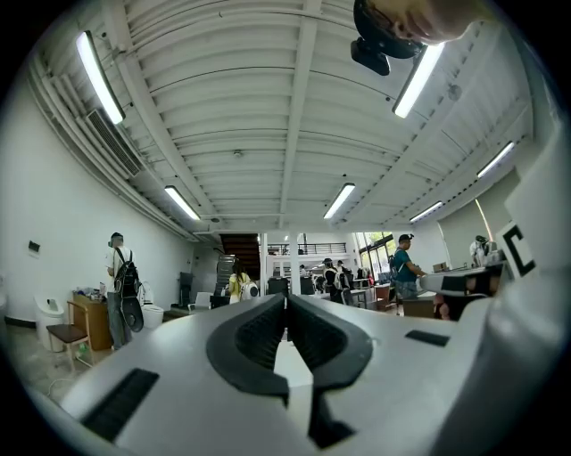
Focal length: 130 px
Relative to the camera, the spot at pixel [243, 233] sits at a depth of 4343 mm.
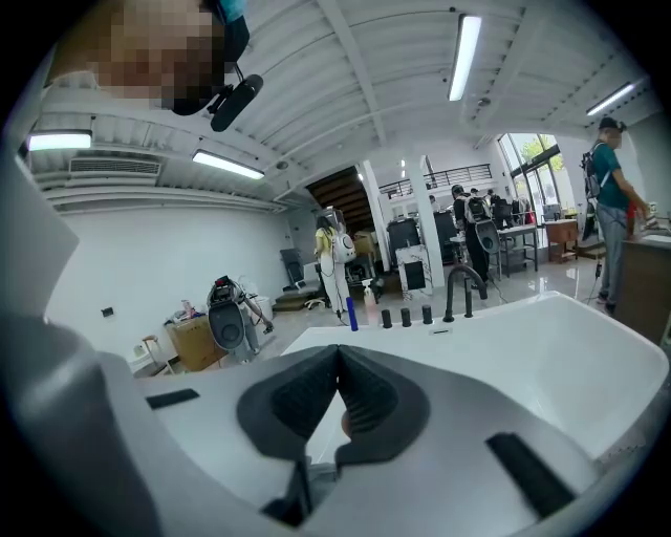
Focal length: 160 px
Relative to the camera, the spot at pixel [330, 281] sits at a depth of 2453 mm.
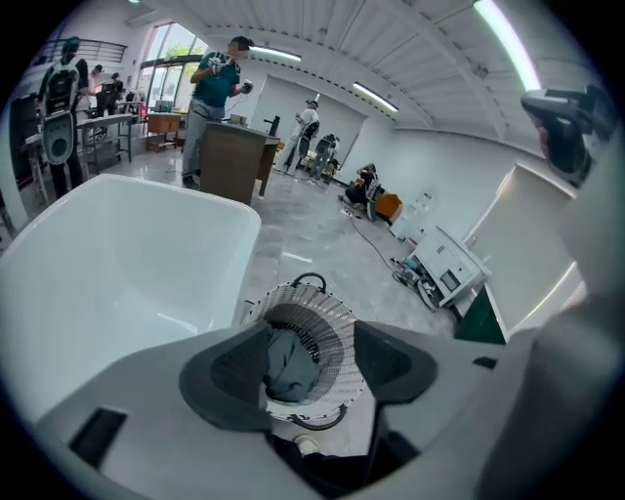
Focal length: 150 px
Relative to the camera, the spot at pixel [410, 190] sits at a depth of 3096 mm.
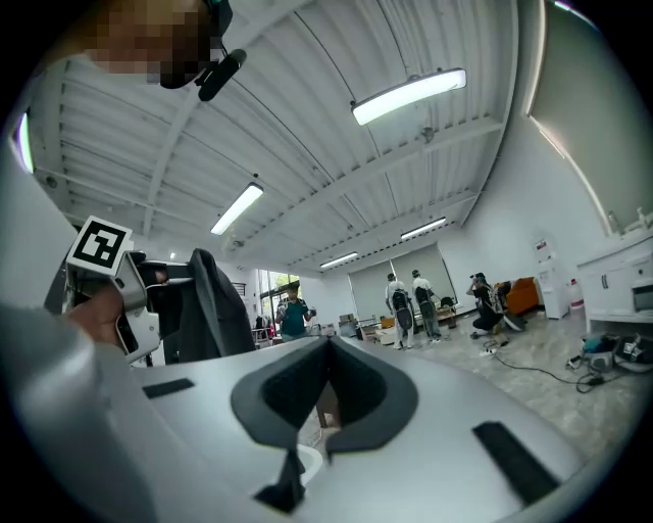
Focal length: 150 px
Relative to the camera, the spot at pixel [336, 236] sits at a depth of 3799 mm.
